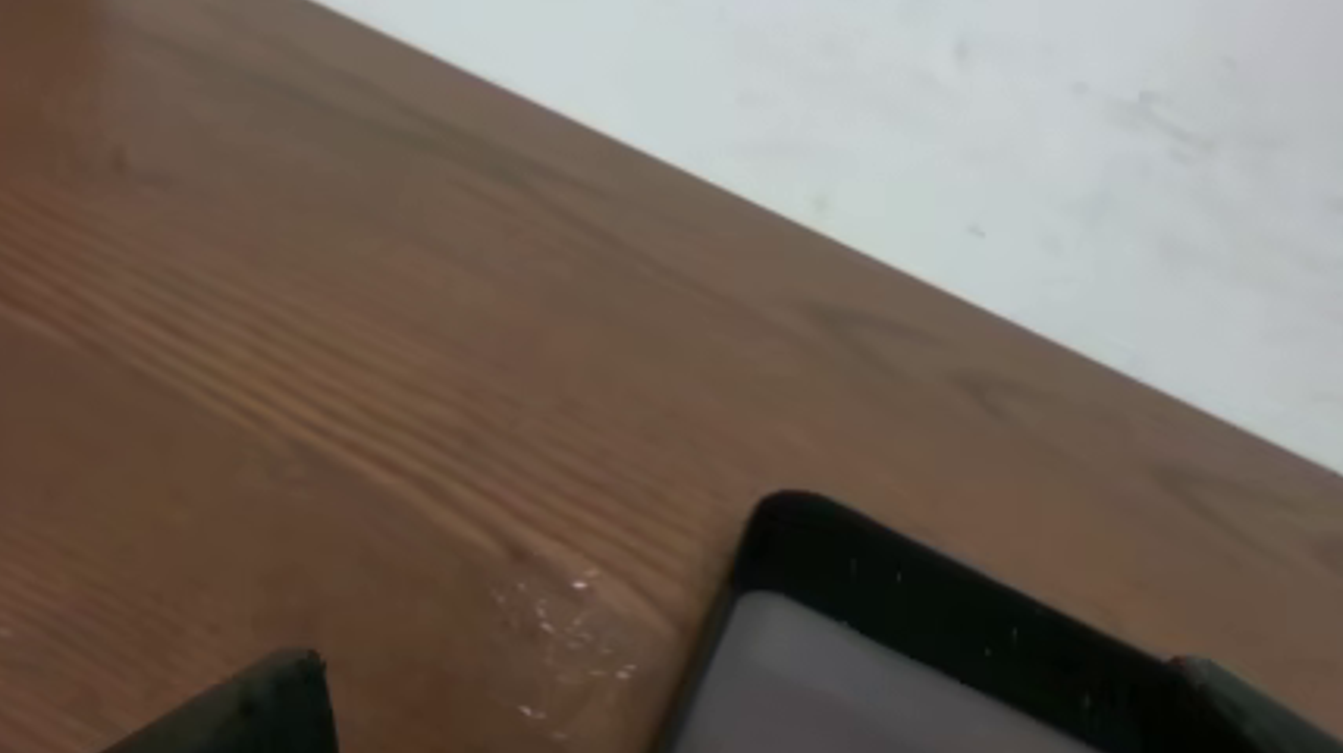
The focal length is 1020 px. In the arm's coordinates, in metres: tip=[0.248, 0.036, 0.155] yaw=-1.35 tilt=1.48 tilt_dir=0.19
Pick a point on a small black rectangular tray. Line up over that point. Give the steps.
Small black rectangular tray: pixel (924, 588)
Spot straight below the gripper: below the image
Error right in the image ≈ 0.121 m
Error up in the image ≈ 0.190 m
Image right, in the arm's axes = (cos(yaw), sin(yaw)) = (cos(-1.35), sin(-1.35)) = (0.219, -0.976)
Image up, in the arm's axes = (-sin(yaw), cos(yaw)) = (0.976, 0.219)
Move = error right · image right + error up · image up = 0.121 · (0.219, -0.976) + 0.190 · (0.976, 0.219) = (0.212, -0.076) m
Goal = tip + move = (0.248, 0.036) + (0.212, -0.076) = (0.460, -0.040) m
Length of the move = √(0.212² + (-0.076)²) = 0.225 m
Lined up to begin with (within 0.02 m)? 0.225 ≥ 0.02, so no
